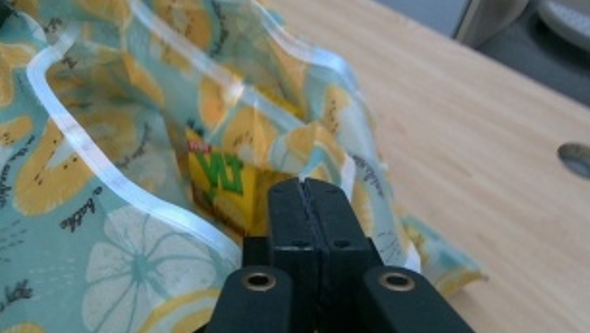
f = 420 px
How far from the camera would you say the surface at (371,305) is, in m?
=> Its depth is about 0.066 m.
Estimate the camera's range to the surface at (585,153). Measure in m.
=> Depth: 0.416 m.
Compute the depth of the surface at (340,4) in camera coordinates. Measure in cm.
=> Somewhere near 56.8 cm.
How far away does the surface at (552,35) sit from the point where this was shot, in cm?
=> Depth: 176.0 cm.
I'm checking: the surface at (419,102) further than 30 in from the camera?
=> No.
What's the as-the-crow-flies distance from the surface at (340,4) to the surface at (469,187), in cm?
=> About 32.0 cm.
